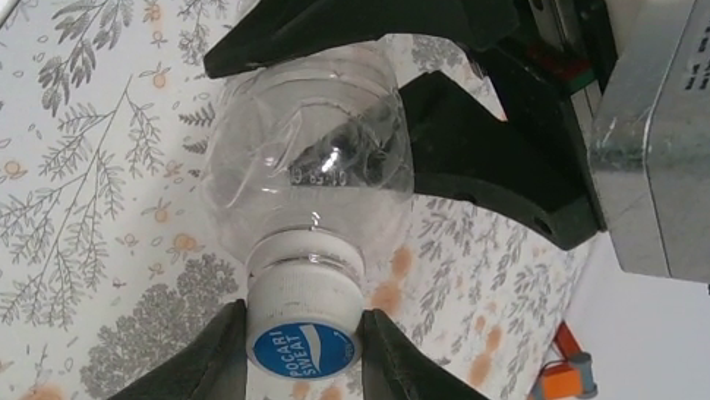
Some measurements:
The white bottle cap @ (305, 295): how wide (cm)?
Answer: 2.8 cm
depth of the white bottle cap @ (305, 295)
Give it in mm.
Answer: 136 mm
